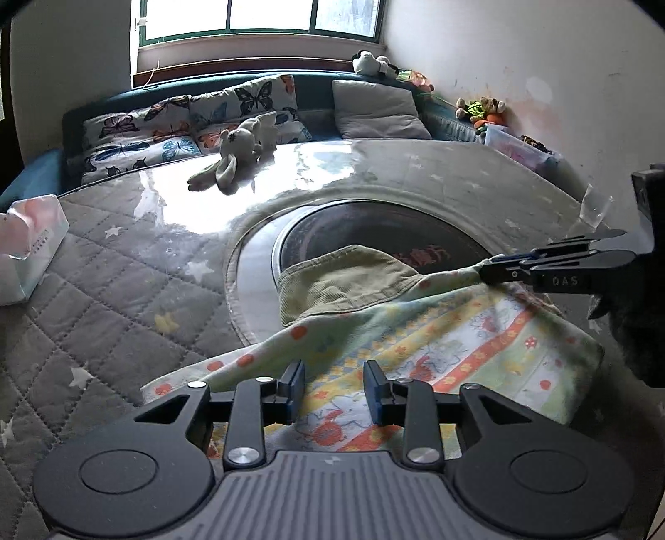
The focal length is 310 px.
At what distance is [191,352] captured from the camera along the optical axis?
7.25 inches

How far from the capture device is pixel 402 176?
43.3cm

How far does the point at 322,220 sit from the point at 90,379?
0.849ft

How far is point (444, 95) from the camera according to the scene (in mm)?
1854

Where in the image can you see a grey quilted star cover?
(124, 290)

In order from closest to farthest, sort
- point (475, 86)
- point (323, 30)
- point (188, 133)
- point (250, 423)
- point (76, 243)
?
point (250, 423) → point (76, 243) → point (188, 133) → point (475, 86) → point (323, 30)

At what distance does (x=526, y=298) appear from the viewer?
24.0cm

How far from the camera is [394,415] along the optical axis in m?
0.102

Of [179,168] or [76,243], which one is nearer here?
[76,243]

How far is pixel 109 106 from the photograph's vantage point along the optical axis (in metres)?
1.035

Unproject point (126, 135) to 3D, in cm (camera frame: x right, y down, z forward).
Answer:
(-100.5, -75.9, 109.8)

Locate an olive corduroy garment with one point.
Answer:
[344,282]

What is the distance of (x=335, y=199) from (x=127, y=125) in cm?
142.7

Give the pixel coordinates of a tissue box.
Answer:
(29, 249)

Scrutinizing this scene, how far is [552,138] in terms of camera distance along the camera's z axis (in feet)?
4.202

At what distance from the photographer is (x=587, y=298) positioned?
0.905ft

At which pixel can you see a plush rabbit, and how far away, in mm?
(232, 154), 389 mm

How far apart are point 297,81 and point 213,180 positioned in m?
1.518

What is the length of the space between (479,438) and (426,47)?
2.688 metres

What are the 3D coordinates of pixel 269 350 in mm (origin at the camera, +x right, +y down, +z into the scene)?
(-36, 32, 166)

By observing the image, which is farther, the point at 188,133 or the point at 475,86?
the point at 475,86
